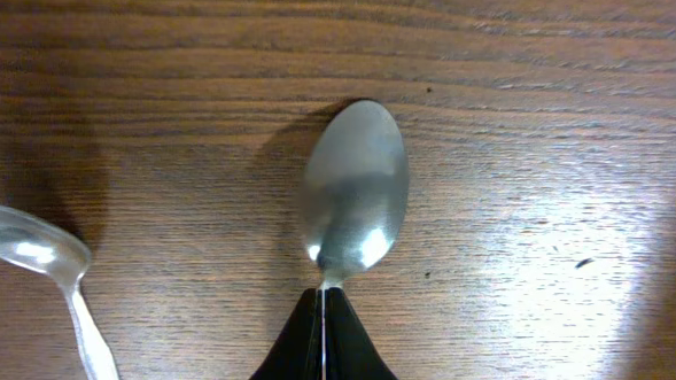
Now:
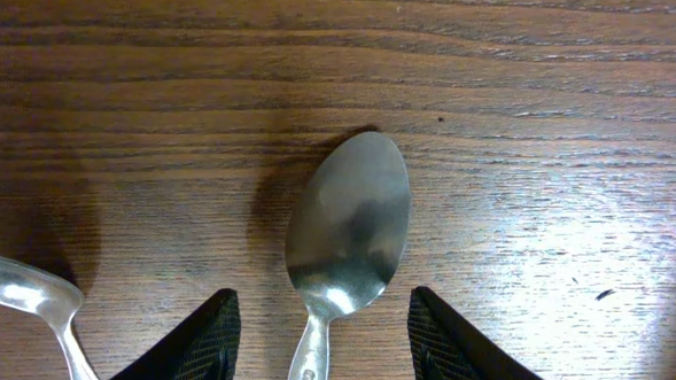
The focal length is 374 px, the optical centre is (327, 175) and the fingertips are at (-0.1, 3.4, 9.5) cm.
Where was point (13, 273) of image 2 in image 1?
[27, 231]
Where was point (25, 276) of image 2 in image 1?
[39, 234]
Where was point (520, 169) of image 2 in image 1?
[504, 140]
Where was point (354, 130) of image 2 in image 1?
[348, 99]
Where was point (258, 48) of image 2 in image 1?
[259, 20]
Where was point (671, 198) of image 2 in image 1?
[645, 169]
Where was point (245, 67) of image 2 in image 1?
[246, 37]
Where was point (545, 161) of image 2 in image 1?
[527, 132]
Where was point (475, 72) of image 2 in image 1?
[462, 46]
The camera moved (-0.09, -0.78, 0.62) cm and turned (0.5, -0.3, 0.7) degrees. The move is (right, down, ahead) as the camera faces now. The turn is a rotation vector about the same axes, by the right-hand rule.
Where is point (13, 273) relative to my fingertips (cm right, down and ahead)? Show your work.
In image 1: (27, 231)
Lens distortion: small
With the camera's turn undone = (27, 231) rotated by (-0.5, 0.3, -0.7) degrees = (31, 238)
Shift in y = 238 - 273 = -35 px
Pixels from centre = 238 - 175 = 63 px
Depth = (focal length · move down - pixels from centre · move ahead) / shift = (374 · (-0.78) - 63 · 0.62) / (-35) = (-291.72 - 39.06) / (-35) = -330.78 / (-35) = 9.5 cm
Right of the camera ≈ -8.1 cm
Down from the camera ≈ 2.5 cm
Offset = (right, down, depth) - fingertips = (-8.1, 2.5, 9.5) - (-0.1, 3.4, 9.5) = (-8.0, -0.9, 0.0) cm
Between the fingers? no
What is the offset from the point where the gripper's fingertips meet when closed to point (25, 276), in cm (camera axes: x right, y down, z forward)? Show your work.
In image 1: (39, 234)
Lens distortion: small
With the camera's turn undone = (39, 234) rotated by (-0.5, 0.3, -0.7) degrees = (42, 241)
Shift in y = 241 - 276 = -35 px
Pixels from centre = 241 - 175 = 66 px
Depth = (focal length · move down - pixels from centre · move ahead) / shift = (374 · (-0.78) - 66 · 0.62) / (-35) = (-291.72 - 40.92) / (-35) = -332.64 / (-35) = 9.5 cm
Right of the camera = (x - centre x) · depth / focal length = (25 - 327) · 9.5 / 374 = -7.7 cm
Down from the camera = (y - centre y) · depth / focal length = (276 - 175) · 9.5 / 374 = 2.6 cm
Offset = (right, down, depth) - fingertips = (-7.7, 2.6, 9.5) - (-0.1, 3.4, 9.5) = (-7.6, -0.8, 0.0) cm
Between the fingers? no
